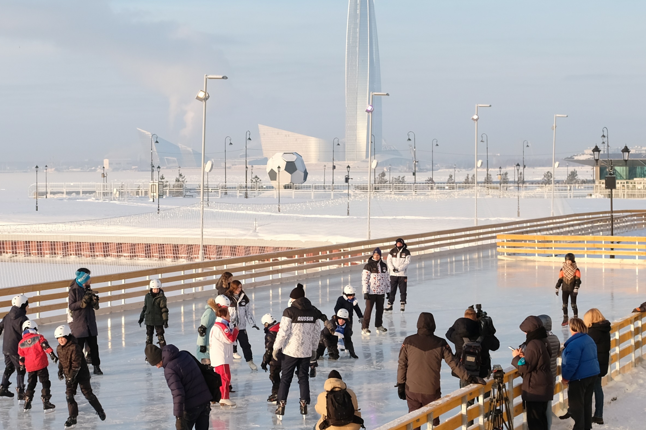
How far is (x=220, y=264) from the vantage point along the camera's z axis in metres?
31.0

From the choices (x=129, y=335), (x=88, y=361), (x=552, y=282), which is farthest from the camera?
(x=552, y=282)

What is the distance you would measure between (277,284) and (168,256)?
28.3 metres

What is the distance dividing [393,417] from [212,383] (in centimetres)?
364

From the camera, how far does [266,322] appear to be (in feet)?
50.6

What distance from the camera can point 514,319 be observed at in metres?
24.4

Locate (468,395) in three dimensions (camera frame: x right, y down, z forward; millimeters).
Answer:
(1479, 1879, 11851)

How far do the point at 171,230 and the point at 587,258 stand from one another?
103ft

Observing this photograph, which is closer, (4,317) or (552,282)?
(4,317)

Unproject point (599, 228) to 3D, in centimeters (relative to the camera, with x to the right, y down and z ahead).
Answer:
(1305, 62, 5528)

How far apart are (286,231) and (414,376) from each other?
182ft

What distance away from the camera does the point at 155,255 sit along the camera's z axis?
6016cm

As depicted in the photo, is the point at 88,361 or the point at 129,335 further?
the point at 129,335

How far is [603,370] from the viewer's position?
15.0 metres

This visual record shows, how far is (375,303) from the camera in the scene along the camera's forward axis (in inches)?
869

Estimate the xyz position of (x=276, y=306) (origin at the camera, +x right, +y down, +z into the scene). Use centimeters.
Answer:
(-115, 224, 2729)

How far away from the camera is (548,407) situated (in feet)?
40.1

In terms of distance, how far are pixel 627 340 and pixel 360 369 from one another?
4.55 m

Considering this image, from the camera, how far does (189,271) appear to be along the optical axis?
30661 millimetres

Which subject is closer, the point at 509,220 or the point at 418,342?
the point at 418,342

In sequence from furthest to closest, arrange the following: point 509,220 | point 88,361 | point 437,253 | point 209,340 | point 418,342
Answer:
point 509,220, point 437,253, point 88,361, point 209,340, point 418,342

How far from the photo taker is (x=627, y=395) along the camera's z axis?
1693 centimetres

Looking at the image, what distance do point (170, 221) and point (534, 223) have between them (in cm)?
2975
